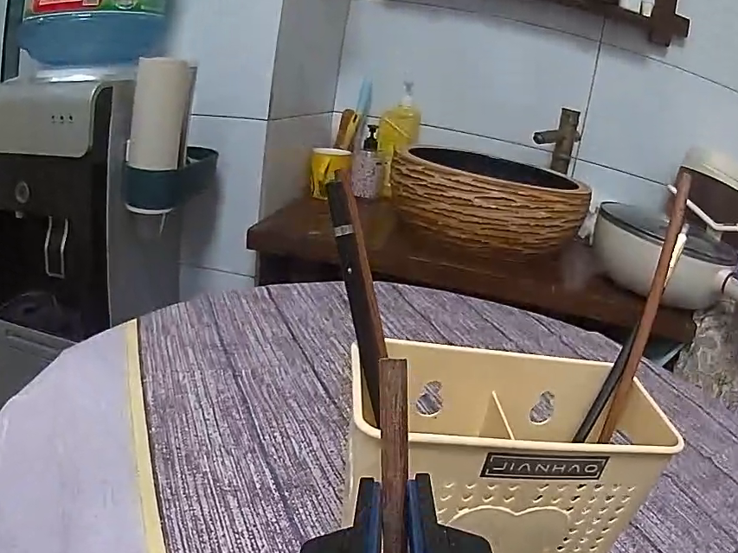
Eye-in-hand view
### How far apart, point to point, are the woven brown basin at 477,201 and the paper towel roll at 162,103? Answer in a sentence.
That's roughly 49.9 cm.

